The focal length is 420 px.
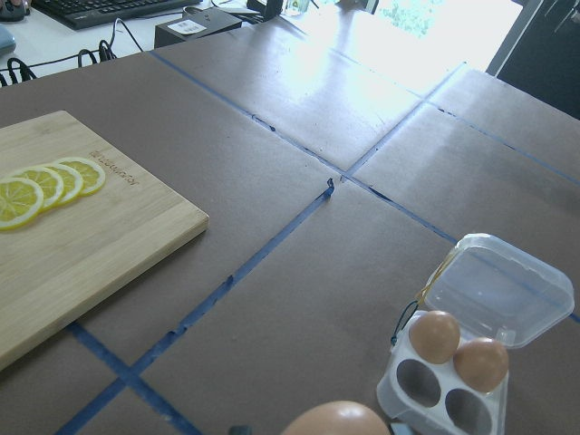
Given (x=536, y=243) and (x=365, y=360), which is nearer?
(x=365, y=360)

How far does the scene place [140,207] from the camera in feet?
1.407

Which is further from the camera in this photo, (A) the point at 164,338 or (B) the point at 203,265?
(B) the point at 203,265

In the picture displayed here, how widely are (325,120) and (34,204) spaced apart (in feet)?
1.531

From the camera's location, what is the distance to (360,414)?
239 millimetres

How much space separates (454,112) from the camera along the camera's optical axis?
0.906 meters

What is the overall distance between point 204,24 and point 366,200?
602 mm

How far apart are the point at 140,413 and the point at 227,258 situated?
169 mm

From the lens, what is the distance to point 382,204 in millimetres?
585

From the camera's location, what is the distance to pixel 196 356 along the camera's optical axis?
0.349 m

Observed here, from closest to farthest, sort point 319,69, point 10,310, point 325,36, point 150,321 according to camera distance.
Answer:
point 10,310
point 150,321
point 319,69
point 325,36

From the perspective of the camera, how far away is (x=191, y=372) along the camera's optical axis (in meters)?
0.338

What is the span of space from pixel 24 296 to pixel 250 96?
18.84 inches

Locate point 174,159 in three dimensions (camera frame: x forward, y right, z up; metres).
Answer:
(0.526, -0.145, 0.075)

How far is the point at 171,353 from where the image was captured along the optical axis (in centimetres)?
34.5

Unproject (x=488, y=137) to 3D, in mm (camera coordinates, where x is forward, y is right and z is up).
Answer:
(861, 404, 169)

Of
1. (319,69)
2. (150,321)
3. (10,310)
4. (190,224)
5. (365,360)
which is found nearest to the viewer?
(10,310)

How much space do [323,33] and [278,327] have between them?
84.9 cm

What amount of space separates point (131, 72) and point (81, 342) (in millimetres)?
460

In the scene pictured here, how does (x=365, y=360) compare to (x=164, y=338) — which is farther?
(x=365, y=360)

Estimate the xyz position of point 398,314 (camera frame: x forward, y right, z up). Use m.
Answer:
(0.446, 0.114, -0.100)

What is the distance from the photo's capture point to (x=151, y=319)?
0.361 m

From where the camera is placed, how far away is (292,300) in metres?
0.419
